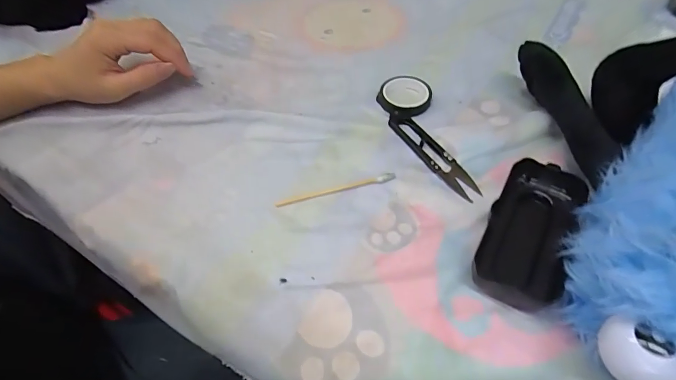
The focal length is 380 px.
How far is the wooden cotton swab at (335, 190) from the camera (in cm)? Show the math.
Edges: (274, 206), (395, 175)
Real span ≈ 9.7 cm
Span in the image = √((395 − 274)² + (206 − 175)²) = 125 px
Distance = focal length × real span / span in the image = 380 × 9.7 / 125 = 29.5 cm
